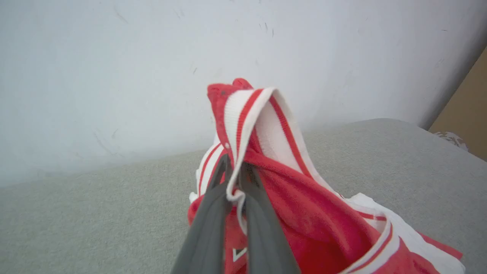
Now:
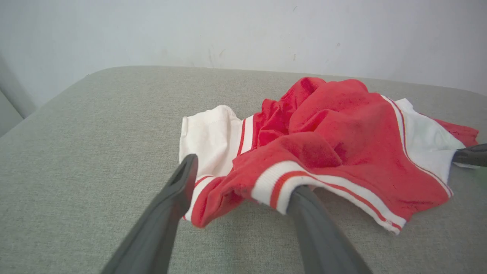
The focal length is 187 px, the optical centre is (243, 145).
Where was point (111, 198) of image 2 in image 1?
out of view
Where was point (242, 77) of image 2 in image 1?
[126, 204]
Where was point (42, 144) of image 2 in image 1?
out of view
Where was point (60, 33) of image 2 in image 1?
out of view
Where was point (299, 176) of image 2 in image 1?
moved
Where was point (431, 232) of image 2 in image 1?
out of view
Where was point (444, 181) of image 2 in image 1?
out of view
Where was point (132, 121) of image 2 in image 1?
out of view
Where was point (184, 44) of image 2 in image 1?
[53, 131]
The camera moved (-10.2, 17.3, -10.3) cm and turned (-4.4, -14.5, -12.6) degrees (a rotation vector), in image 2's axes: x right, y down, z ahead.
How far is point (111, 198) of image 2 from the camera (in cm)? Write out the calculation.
In image 1: out of view, so can't triangulate
Depth ≈ 18.1 cm
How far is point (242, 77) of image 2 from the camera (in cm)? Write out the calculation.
In image 1: (126, 204)
Lens distortion: small
Corrected for the turn = (126, 204) rotated by (4.4, 14.5, 12.6) degrees = (178, 164)
Shift in y = 164 − 77 = 87 px
Pixels from centre = 164 − 145 = 19 px
Depth = (focal length × move down − pixels from centre × move ahead) ÷ shift = (187 × 17.3 − 19 × (-10.3)) ÷ 87 = (3235.1 − (-195.7)) ÷ 87 = 3430.8 ÷ 87 = 39.4 cm
